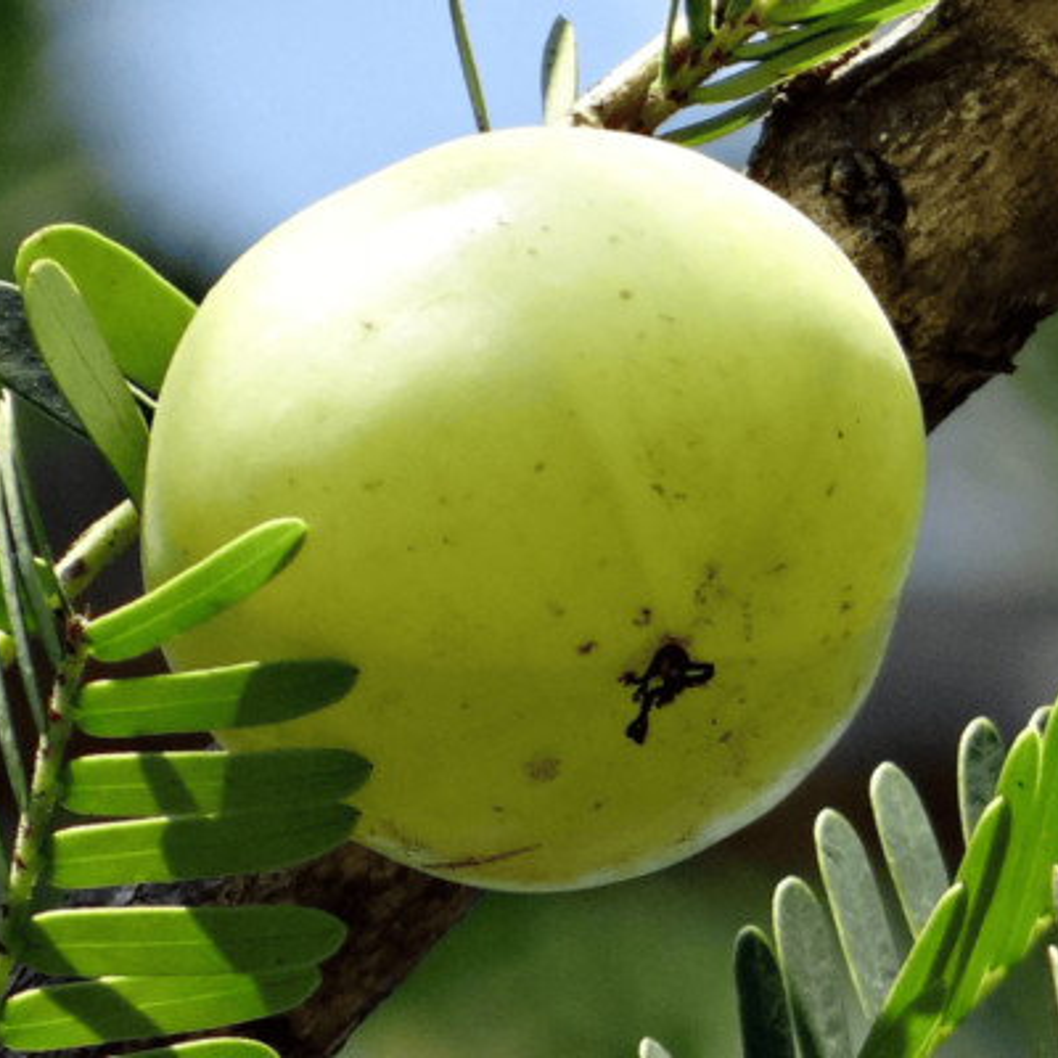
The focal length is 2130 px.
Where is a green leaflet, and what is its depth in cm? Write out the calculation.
Pixel: (178, 940)
Edge pixels: (22, 948), (345, 932)
Apparent size = √((345 − 22)² + (948 − 932)²) = 323 px
True size ≈ 1.3 cm
Distance = focal length × true size / apparent size = 2130 × 1.3 / 323 = 8.6 cm
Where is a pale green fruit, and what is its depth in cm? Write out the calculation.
Pixel: (554, 495)
Edge pixels: (300, 215), (802, 771)
Apparent size = √((802 − 300)² + (771 − 215)²) = 749 px
True size ≈ 3.1 cm
Distance = focal length × true size / apparent size = 2130 × 3.1 / 749 = 8.8 cm
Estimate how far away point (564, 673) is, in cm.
8.7
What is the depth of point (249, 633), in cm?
8.9
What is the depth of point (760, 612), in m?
0.090
